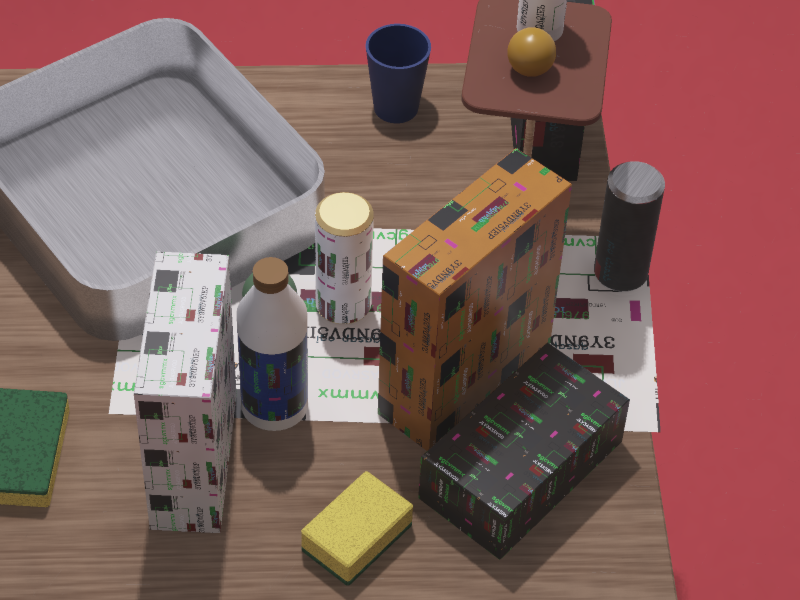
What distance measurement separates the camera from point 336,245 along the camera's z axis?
1.833 meters

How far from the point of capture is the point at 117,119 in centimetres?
208.4

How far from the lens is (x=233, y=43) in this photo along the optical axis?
3.441 meters

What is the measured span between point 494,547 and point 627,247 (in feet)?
1.086

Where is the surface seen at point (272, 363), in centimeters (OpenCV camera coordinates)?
(-11.1, 5.5, 176.5)

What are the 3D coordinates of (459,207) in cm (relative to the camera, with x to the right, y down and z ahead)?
(5.0, -7.8, 172.2)

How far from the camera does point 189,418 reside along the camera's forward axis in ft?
5.383

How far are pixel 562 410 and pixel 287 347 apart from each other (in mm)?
248

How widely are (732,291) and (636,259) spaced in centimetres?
123.6

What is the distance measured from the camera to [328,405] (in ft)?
6.108

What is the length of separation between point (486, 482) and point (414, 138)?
0.479 metres

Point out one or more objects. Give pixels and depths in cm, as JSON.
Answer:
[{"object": "bottle", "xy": [272, 349], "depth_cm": 175.0}, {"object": "box", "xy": [522, 449], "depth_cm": 175.6}]

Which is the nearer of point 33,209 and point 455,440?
point 455,440

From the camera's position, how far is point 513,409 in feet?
5.851

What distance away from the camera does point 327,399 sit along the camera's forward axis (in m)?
1.866

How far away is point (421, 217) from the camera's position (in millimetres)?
2014

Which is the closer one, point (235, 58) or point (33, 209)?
point (33, 209)

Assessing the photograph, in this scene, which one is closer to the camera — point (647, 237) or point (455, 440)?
point (455, 440)
